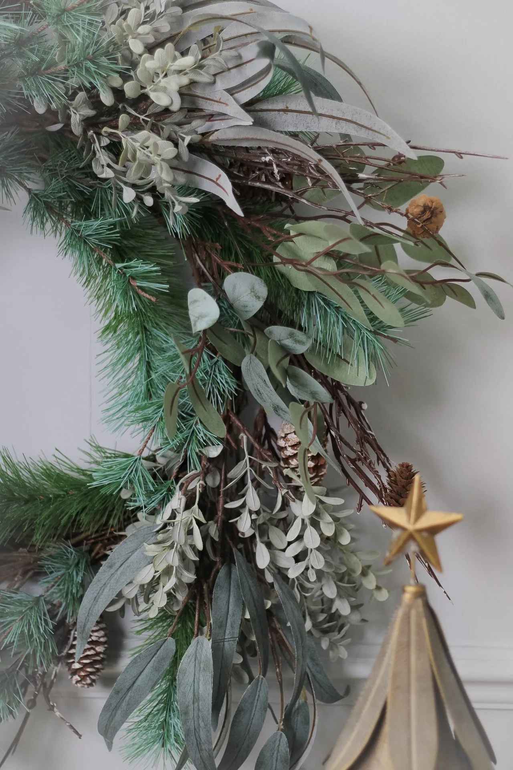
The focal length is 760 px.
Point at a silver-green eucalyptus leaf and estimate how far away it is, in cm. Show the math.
Location: (112, 580)
Edge pixels: (75, 659), (148, 527)
Span in the image = sqrt((148 - 75)^2 + (659 - 527)^2) = 151 px
Real span ≈ 10.9 cm
Distance from the camera = focal length * real span / span in the image = 760 * 10.9 / 151 = 54.9 cm
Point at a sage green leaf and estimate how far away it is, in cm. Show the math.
Location: (224, 632)
Edge pixels: (215, 728), (228, 561)
Span in the image = sqrt((228 - 215)^2 + (728 - 561)^2) = 168 px
Real span ≈ 12.1 cm
Distance from the camera = focal length * real span / span in the image = 760 * 12.1 / 168 = 54.7 cm
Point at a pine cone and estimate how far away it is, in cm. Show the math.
Location: (88, 657)
Edge pixels: (77, 686), (102, 621)
Span in the image = sqrt((102 - 77)^2 + (686 - 621)^2) = 70 px
Real span ≈ 5.6 cm
Distance from the camera = focal length * real span / span in the image = 760 * 5.6 / 70 = 60.8 cm
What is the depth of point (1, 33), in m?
0.51
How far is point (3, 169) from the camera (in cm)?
57.8
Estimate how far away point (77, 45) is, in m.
0.52
